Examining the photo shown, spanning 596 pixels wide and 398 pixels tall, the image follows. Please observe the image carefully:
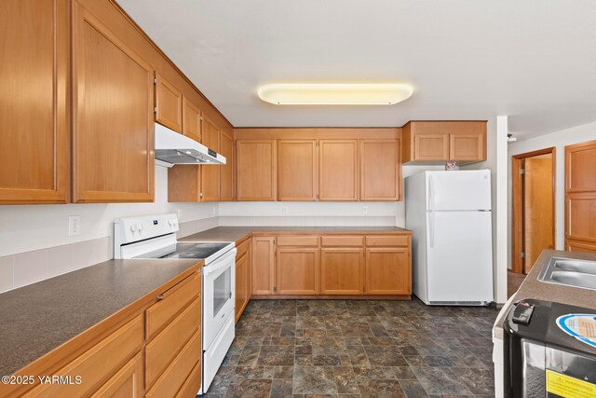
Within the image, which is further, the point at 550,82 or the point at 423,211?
the point at 423,211

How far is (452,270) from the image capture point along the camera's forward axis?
10.3 feet

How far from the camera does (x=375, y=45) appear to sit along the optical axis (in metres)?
1.69

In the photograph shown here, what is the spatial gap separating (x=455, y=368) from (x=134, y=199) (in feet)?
8.43

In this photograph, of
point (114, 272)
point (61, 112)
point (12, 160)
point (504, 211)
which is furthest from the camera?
point (504, 211)

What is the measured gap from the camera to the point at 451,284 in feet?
10.3

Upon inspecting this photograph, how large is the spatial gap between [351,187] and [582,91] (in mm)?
2380

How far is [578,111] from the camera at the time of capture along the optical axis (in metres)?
2.95

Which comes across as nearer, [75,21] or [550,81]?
[75,21]

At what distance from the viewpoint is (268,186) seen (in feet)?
11.9

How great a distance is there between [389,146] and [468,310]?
221 cm

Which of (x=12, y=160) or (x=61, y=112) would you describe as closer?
(x=12, y=160)

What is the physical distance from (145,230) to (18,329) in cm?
121

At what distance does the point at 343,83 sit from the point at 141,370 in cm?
229

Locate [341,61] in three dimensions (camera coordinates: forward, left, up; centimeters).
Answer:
(189, -31, 98)

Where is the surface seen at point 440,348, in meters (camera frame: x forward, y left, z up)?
(2.31, -1.25, -1.31)

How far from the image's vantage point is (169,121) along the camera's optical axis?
1892 mm

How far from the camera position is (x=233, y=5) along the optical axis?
135 centimetres

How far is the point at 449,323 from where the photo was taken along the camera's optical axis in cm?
275

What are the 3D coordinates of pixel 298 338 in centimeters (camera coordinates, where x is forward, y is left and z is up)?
(244, 0, -130)

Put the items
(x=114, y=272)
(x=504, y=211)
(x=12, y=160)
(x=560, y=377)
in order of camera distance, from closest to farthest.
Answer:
(x=560, y=377)
(x=12, y=160)
(x=114, y=272)
(x=504, y=211)

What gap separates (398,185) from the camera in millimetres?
3598

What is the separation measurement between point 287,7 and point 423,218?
275 cm
